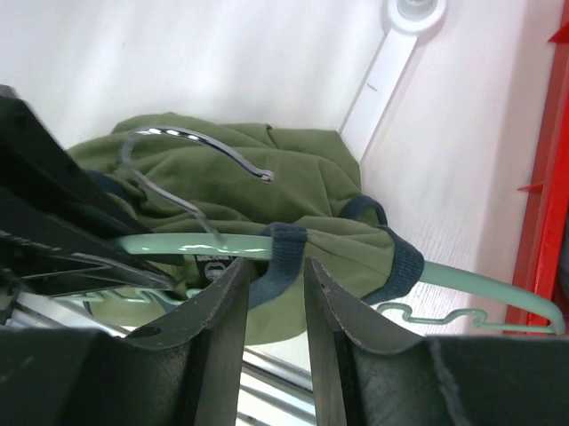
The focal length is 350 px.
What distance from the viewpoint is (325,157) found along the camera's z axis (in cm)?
33.3

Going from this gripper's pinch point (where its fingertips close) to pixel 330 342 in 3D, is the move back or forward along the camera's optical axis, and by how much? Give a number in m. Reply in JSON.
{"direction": "back", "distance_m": 0.073}

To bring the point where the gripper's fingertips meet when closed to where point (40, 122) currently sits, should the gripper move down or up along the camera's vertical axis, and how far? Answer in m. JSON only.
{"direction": "up", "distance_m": 0.066}

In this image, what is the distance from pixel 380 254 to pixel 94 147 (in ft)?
1.12

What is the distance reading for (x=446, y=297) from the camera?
1.121 feet

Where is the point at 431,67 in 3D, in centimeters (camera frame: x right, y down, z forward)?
(15.0, -15.2, 35.3)

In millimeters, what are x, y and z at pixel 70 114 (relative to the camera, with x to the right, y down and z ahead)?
(-265, -126, 428)

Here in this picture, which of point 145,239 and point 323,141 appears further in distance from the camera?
point 323,141

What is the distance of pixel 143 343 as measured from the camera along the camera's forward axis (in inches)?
2.46

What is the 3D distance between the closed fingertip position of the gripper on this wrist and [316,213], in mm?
170

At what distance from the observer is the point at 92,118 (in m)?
0.42

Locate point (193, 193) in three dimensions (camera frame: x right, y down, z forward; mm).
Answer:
(-90, -22, 345)

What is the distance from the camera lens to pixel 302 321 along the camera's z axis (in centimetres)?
26.9

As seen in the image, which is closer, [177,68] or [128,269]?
[128,269]

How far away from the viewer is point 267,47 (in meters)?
0.39

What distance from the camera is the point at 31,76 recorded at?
0.44 metres

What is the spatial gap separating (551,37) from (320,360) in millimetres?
396

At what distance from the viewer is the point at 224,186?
340 millimetres

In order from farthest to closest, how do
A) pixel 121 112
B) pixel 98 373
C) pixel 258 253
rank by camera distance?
pixel 121 112
pixel 258 253
pixel 98 373

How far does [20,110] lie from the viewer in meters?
0.16

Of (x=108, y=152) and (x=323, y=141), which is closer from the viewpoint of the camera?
(x=323, y=141)

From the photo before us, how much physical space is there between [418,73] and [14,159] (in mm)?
349

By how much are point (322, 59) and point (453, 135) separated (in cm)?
15.9

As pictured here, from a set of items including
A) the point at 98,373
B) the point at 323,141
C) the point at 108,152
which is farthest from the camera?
the point at 108,152

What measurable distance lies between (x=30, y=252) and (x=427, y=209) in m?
0.33

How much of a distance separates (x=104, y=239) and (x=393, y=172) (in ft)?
0.89

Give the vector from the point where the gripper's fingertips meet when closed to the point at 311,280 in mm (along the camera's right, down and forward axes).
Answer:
(13, 2, -29)
